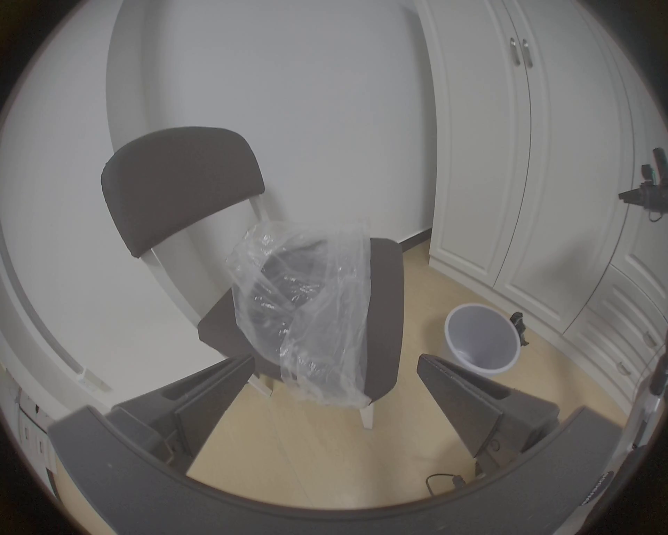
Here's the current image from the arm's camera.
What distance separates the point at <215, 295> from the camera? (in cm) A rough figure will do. ~66 cm
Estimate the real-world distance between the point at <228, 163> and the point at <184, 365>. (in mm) ~628 mm
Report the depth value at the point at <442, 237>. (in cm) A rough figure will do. ~85 cm
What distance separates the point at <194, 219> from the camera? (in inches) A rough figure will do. ~12 in
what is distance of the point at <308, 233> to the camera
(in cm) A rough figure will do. ~37 cm
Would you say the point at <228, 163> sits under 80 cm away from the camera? Yes
